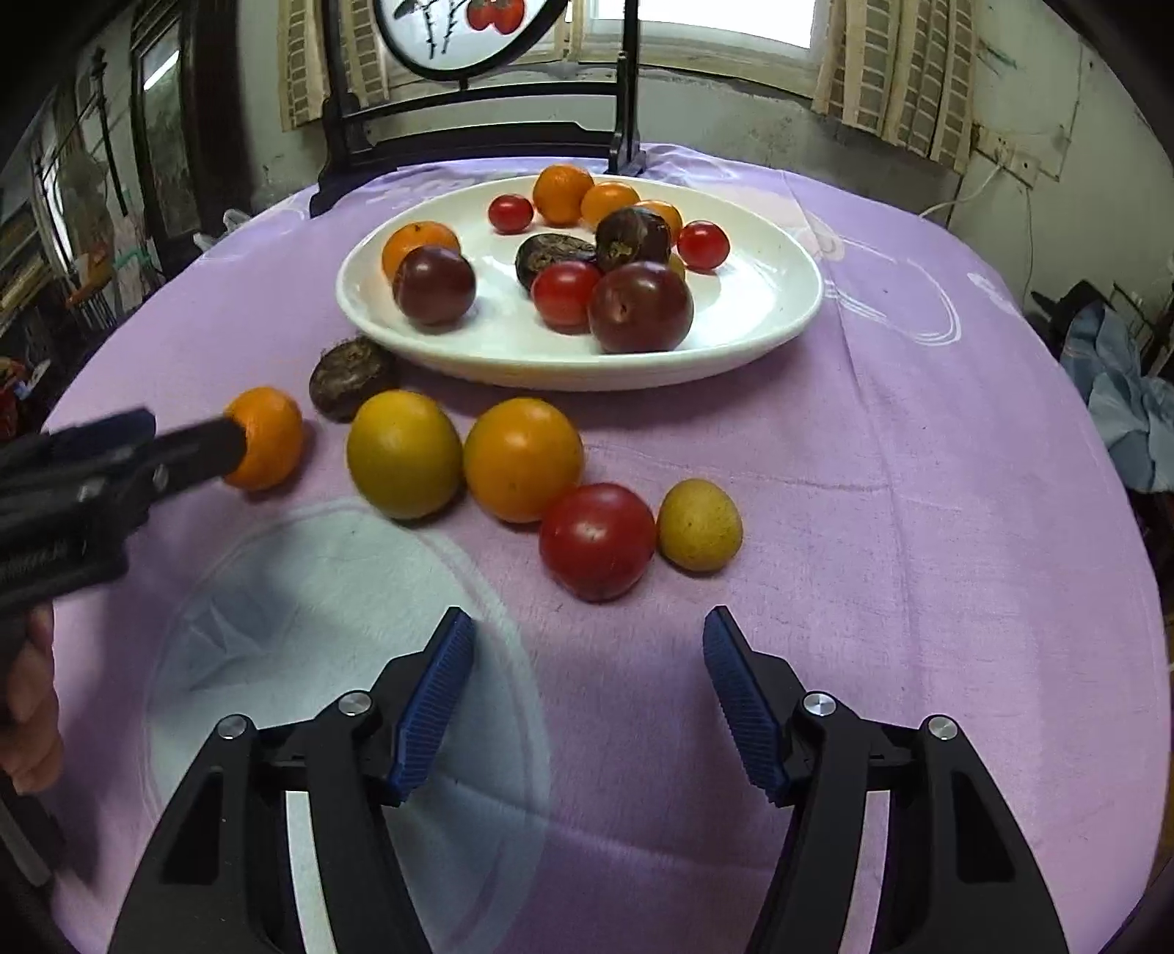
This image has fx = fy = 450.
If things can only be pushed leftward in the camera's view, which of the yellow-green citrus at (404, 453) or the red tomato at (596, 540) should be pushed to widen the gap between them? The yellow-green citrus.
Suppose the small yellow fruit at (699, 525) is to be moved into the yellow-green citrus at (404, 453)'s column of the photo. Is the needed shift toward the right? No.
